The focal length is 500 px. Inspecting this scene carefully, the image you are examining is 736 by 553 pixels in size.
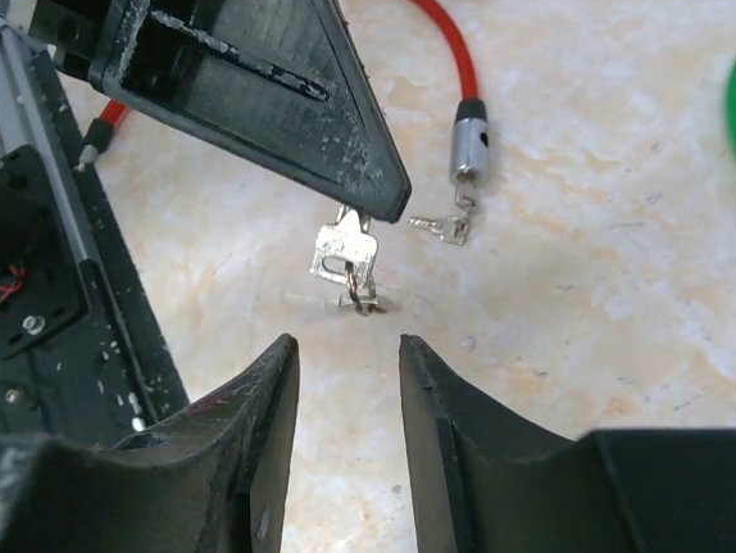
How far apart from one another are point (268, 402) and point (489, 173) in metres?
0.277

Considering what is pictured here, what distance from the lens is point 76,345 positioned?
0.350m

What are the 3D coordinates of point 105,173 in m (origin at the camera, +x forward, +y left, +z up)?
(0.421, 0.222, 0.087)

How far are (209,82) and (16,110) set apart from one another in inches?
18.74

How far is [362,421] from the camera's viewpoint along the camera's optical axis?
0.948 feet

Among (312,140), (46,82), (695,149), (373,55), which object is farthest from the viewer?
(46,82)

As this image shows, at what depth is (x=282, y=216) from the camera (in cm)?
36.2

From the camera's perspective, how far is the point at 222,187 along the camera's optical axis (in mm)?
385

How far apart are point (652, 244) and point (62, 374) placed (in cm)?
39.1

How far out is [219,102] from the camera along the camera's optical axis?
0.443 feet

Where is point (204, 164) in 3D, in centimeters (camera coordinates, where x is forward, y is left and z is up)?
(40.0, 13.1, 8.9)

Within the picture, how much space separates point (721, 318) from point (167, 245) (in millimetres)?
359

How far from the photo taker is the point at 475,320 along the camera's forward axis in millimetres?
299

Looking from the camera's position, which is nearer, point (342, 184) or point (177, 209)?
point (342, 184)

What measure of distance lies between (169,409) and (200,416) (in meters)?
0.261

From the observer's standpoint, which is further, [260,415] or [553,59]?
[553,59]

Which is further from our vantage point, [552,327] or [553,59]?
[553,59]

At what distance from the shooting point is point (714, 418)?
9.88 inches

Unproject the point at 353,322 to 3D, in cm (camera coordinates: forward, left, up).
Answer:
(31.6, 0.9, -2.9)

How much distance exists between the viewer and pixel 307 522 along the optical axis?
0.895 ft

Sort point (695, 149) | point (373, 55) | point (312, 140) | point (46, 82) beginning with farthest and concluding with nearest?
point (46, 82)
point (373, 55)
point (695, 149)
point (312, 140)

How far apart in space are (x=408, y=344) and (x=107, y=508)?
0.099m

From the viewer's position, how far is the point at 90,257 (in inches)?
15.30
